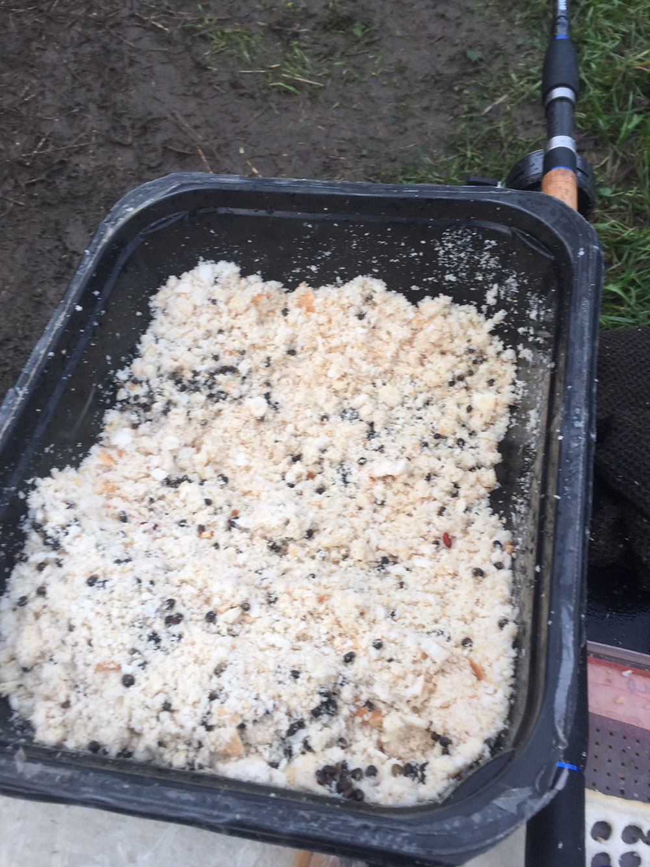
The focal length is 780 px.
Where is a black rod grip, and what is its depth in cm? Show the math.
Pixel: (561, 67)
Edge pixels: (559, 86), (563, 38)
Span in the image = √((563 − 559)² + (86 − 38)²) = 48 px
Physical span ≈ 4.0 cm
Depth = focal length × physical span / span in the image = 780 × 4.0 / 48 = 65.0 cm
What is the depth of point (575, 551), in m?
0.464
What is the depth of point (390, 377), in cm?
62.4
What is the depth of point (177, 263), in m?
0.628
